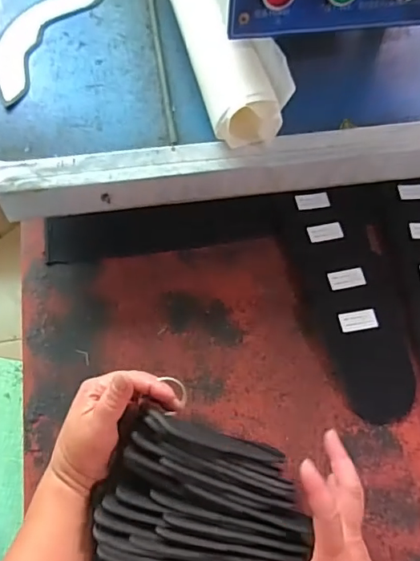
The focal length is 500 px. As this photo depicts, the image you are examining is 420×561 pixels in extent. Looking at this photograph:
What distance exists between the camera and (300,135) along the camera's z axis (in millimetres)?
503

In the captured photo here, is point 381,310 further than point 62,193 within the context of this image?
Yes

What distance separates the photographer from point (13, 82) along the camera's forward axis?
52.1 cm

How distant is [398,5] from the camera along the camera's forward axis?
45.7 cm

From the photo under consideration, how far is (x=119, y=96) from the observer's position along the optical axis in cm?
52.5

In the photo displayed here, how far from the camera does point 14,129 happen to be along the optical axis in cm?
49.5

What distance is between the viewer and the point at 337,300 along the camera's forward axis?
57.0 centimetres

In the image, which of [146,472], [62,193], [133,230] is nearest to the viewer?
[146,472]

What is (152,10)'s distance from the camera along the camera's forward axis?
1.888 ft

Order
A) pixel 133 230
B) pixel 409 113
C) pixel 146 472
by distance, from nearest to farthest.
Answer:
pixel 146 472
pixel 409 113
pixel 133 230

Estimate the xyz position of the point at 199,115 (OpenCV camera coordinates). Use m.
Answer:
(-0.013, -0.164, 0.514)

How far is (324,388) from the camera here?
1.756 ft

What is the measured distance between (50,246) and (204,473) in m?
0.329

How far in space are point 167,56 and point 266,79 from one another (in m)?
0.130

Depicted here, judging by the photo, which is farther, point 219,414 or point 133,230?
point 133,230

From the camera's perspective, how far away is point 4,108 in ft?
1.676

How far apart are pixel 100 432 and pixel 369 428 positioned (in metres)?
0.284

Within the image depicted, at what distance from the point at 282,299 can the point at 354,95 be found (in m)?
0.225

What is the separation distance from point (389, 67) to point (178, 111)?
233 mm

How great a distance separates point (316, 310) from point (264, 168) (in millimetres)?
169

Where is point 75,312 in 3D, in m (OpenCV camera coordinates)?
(-0.154, 0.038, 0.550)

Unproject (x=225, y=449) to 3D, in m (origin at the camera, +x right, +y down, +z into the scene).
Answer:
(0.012, 0.146, 0.421)

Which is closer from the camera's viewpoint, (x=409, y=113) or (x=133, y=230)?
(x=409, y=113)
